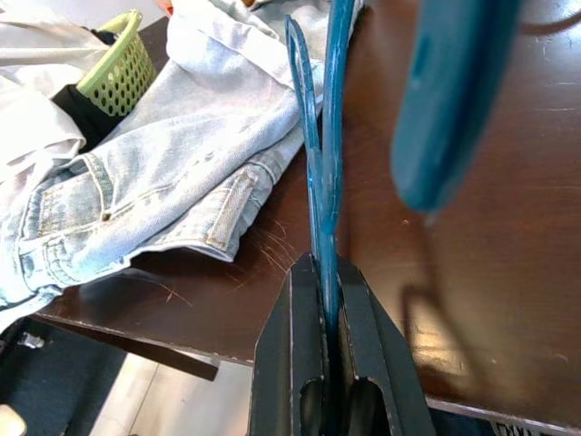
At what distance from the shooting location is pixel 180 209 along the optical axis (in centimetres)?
24.6

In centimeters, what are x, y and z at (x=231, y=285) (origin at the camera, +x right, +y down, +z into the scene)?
(-3.6, 4.4, 22.3)

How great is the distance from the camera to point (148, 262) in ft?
0.917

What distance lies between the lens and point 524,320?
0.439ft

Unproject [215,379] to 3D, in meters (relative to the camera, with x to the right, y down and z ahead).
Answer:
(-0.209, 0.464, 1.020)

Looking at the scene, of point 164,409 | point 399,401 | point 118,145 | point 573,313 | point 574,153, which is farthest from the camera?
point 164,409

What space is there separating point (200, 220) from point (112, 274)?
119 millimetres

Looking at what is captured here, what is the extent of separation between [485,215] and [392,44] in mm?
182

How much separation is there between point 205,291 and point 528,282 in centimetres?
17.4

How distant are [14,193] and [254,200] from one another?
0.733ft

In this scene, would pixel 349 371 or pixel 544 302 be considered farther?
pixel 544 302

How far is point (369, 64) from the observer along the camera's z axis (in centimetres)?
28.6

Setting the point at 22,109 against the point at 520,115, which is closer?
the point at 520,115

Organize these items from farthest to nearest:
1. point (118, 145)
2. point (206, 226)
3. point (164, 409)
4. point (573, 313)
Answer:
point (164, 409)
point (118, 145)
point (206, 226)
point (573, 313)

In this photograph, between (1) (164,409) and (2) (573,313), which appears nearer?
(2) (573,313)

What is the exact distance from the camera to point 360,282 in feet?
0.284

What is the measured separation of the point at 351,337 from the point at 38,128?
1.172 feet

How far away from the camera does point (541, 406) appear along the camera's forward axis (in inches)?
4.67

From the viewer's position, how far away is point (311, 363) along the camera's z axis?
6.7cm

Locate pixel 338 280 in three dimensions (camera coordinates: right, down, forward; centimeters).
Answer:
(1.2, 1.6, 8.8)

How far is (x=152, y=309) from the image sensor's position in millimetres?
249

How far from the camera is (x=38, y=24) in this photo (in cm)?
39.4

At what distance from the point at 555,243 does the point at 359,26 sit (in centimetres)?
26.2
